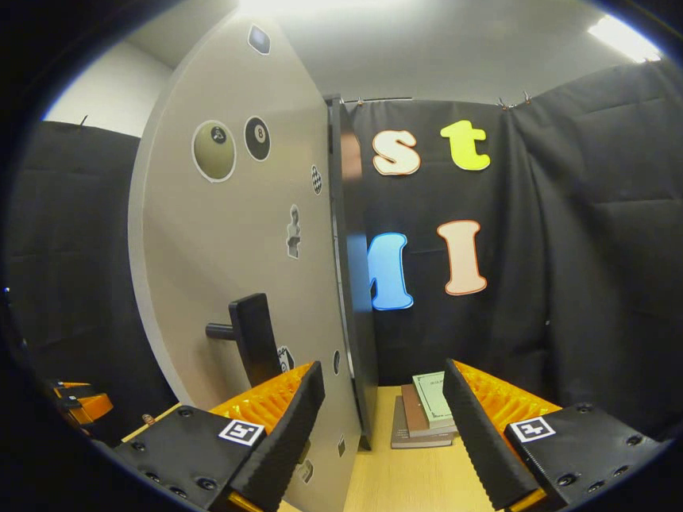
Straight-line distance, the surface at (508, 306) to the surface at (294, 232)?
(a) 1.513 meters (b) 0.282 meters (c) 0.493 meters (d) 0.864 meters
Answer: d
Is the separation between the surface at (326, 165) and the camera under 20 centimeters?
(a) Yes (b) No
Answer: b
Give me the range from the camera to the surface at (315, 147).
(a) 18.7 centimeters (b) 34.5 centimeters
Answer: b
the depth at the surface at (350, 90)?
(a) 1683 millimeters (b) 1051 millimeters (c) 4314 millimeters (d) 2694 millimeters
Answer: b
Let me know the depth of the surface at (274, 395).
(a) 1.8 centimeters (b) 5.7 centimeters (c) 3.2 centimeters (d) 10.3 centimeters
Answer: d
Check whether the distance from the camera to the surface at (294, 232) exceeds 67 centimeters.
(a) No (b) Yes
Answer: a
